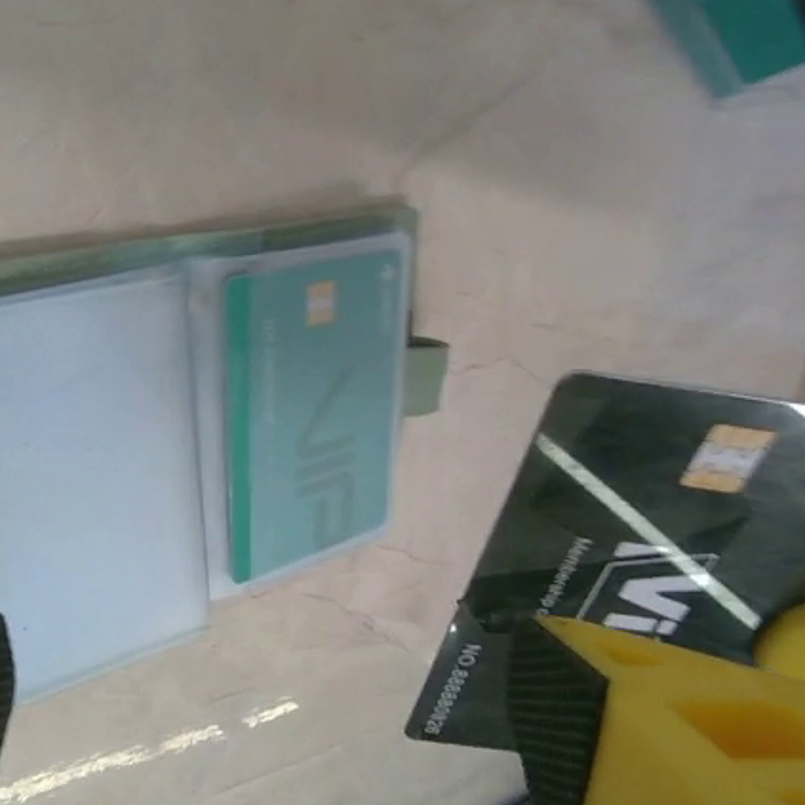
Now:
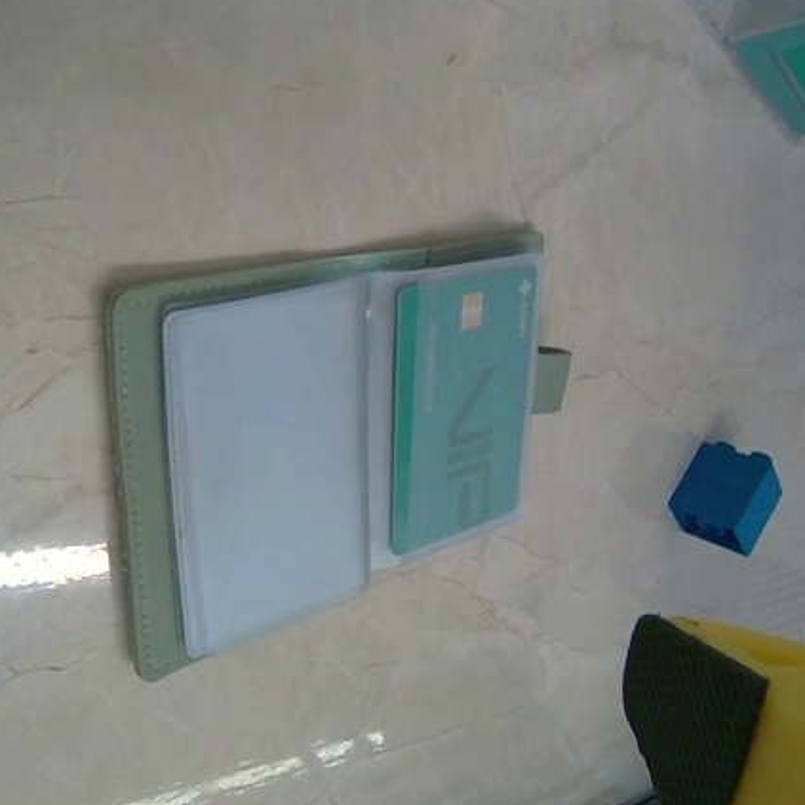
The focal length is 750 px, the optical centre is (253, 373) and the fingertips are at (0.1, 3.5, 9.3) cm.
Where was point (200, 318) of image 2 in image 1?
out of view
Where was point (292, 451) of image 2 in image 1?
[92, 477]
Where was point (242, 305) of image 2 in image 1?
[10, 303]
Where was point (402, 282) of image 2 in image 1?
[230, 271]
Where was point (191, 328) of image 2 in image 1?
out of view
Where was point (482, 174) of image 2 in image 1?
[340, 137]
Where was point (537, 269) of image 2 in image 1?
[404, 252]
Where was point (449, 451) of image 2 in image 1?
[299, 464]
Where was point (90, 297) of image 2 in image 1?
out of view
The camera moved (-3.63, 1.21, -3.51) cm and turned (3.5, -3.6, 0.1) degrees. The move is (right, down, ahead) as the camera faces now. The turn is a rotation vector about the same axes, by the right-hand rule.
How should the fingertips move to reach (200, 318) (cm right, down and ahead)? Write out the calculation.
Same point in image 1: out of view, so can't triangulate
Estimated depth: about 17.6 cm
Right of the camera = (x - centre x) * depth / focal length = (200 - 253) * 17.6 / 750 = -1.2 cm
Down from the camera = (y - centre y) * depth / focal length = (318 - 373) * 17.6 / 750 = -1.3 cm
Offset = (right, down, depth) - fingertips = (-1.2, -1.3, 17.6) - (0.1, 3.5, 9.3) = (-1.3, -4.8, 8.3) cm
If I closed now, would that point be between the fingertips? no
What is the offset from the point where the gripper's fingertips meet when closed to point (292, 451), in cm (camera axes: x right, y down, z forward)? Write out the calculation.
Same point in image 1: (92, 477)
Lens distortion: small
Without the rotation = (92, 477) rotated by (-3.5, 3.6, -0.1) degrees = (140, 523)
Shift in x = 140 - 292 = -152 px
Pixels from centre = 140 - 253 = -113 px
Depth = (focal length * move right - pixels from centre * move ahead) / shift = (750 * (-3.63) - (-113) * (-3.51)) / (-152) = (-2722.5 - 396.63) / (-152) = -3119.13 / (-152) = 20.5 cm
Right of the camera = (x - centre x) * depth / focal length = (292 - 253) * 20.5 / 750 = 1.1 cm
Down from the camera = (y - centre y) * depth / focal length = (451 - 373) * 20.5 / 750 = 2.1 cm
Offset = (right, down, depth) - fingertips = (1.1, 2.1, 20.5) - (0.1, 3.5, 9.3) = (1.0, -1.4, 11.2) cm
If I closed now, would that point be between the fingertips? no
